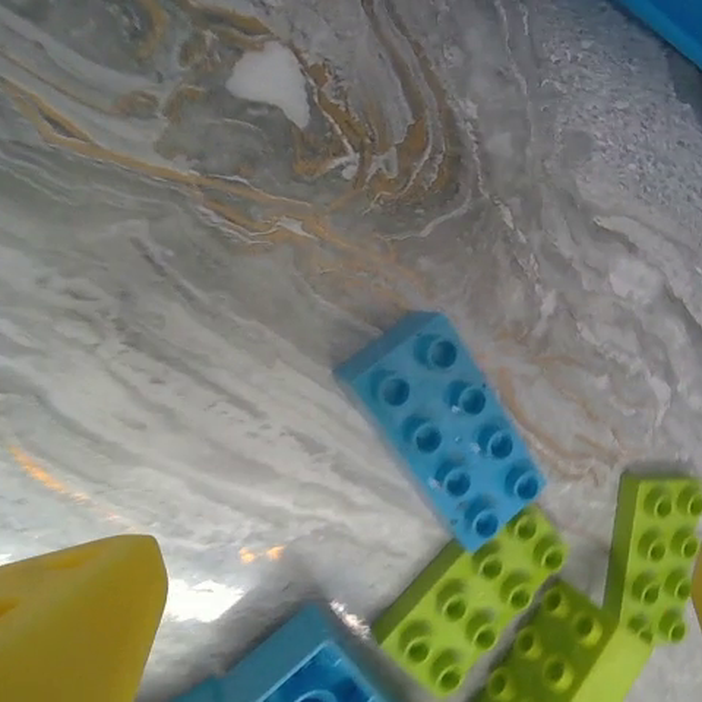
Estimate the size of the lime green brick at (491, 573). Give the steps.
True span ≈ 6.3 cm
Edges: (403, 669), (545, 517)
Apparent span = √((545 − 403)² + (669 − 517)²) = 208 px
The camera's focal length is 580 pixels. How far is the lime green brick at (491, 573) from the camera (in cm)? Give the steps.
Depth = focal length × true span ÷ apparent span = 580 × 6.3 ÷ 208 = 17.6 cm
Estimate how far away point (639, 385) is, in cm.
20.8
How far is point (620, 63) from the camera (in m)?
0.19
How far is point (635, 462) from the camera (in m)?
0.21
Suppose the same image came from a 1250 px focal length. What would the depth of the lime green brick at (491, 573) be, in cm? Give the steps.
Depth = focal length × true span ÷ apparent span = 1250 × 6.3 ÷ 208 = 37.9 cm
